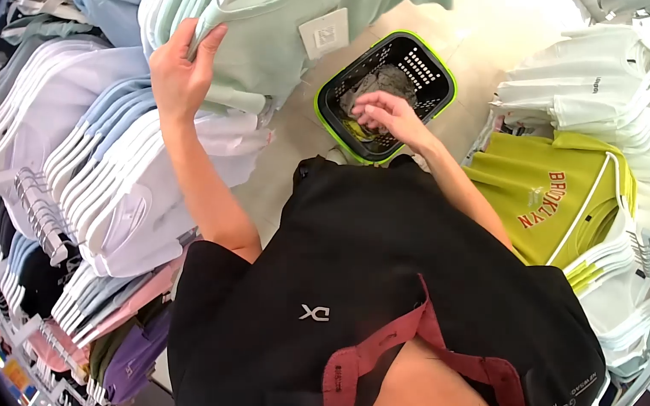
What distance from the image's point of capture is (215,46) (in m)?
0.21

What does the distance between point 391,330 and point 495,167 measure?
3.014 feet

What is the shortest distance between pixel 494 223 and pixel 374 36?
155.1 cm

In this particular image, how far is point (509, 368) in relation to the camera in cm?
11.5

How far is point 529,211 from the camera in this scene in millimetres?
613

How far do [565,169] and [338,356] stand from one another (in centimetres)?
82.5

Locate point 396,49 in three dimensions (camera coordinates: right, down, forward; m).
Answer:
(0.341, -0.782, 1.134)

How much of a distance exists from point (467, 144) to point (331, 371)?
1.58 m

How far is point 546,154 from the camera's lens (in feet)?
2.07

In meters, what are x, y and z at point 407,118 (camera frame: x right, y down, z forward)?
(0.134, -0.138, 0.401)

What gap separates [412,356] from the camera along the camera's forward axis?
0.17 m

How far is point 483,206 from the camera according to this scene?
375 mm

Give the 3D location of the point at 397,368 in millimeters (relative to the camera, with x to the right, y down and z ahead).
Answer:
(49, 125, 163)

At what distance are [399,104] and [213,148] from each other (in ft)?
1.27

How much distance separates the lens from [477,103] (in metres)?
1.33

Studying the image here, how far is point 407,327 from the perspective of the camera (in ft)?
0.57

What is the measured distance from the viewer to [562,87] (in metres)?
0.58
